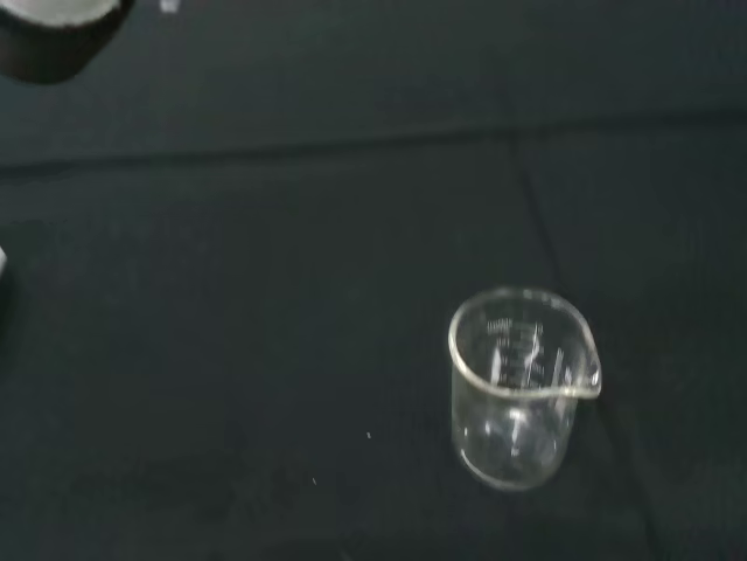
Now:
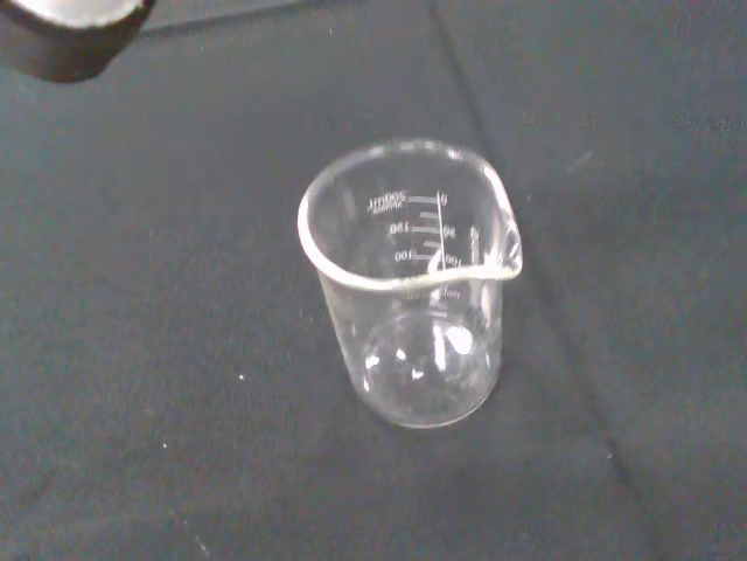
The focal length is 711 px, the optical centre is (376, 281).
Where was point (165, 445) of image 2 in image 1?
[316, 478]
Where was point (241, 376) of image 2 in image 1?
[371, 433]
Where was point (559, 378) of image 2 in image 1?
[611, 466]
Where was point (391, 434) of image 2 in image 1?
[483, 492]
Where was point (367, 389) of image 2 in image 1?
[470, 457]
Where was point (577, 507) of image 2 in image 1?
out of view
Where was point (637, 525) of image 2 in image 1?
out of view
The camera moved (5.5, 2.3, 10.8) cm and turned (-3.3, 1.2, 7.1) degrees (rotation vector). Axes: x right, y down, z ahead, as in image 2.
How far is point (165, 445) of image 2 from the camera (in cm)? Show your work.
In image 1: (316, 478)
Lens distortion: small
Without the rotation = (316, 478) rotated by (3.3, -1.2, -7.1) degrees = (324, 442)
Disparity in x = 324 - 165 = 159 px
Pixels from centre = 324 - 376 = -52 px
Depth = (focal length * move right - pixels from centre * move ahead) / disparity = (711 * 5.5 - (-52) * 10.8) / 159 = (3910.5 - (-561.6)) / 159 = 4472.1 / 159 = 28.1 cm
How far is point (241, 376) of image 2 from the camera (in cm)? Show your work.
In image 1: (371, 433)
Lens distortion: small
Without the rotation = (371, 433) rotated by (3.3, -1.2, -7.1) degrees = (372, 391)
Disparity in x = 372 - 241 = 131 px
Pixels from centre = 372 - 376 = -4 px
Depth = (focal length * move right - pixels from centre * move ahead) / disparity = (711 * 5.5 - (-4) * 10.8) / 131 = (3910.5 - (-43.2)) / 131 = 3953.7 / 131 = 30.2 cm
